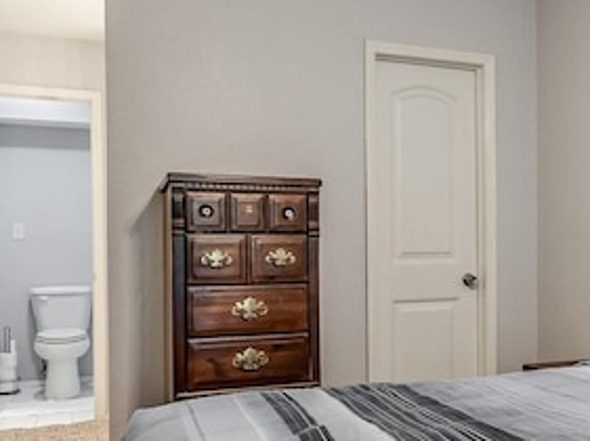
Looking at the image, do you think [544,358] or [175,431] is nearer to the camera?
[175,431]

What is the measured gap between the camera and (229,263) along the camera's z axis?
292 cm

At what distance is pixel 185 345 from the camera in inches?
111

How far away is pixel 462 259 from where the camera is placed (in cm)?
380

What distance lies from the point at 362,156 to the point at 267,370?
127cm

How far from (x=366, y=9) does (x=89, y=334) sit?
146 inches

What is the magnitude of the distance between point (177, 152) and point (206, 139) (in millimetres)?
146

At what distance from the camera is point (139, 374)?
10.8 feet

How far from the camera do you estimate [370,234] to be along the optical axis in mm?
3587

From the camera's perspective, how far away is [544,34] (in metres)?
3.83

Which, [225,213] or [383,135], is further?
[383,135]

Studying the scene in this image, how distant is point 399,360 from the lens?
3654 mm

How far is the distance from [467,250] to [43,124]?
13.2ft

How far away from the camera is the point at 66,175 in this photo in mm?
6392

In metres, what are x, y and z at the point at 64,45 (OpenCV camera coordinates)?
(-1.42, -1.11, 4.95)

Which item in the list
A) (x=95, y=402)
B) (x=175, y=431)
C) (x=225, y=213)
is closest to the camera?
(x=175, y=431)

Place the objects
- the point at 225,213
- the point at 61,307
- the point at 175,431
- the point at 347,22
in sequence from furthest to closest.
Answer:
the point at 61,307 → the point at 347,22 → the point at 225,213 → the point at 175,431

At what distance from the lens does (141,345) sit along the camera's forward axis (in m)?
3.30

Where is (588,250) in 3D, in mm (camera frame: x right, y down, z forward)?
(1505, 153, 3389)

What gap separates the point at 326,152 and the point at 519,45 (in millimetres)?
1333

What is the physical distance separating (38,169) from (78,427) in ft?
8.18

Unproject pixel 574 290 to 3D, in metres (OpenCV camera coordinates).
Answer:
(1.47, 0.37, 3.49)

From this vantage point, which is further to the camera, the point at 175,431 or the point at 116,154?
the point at 116,154
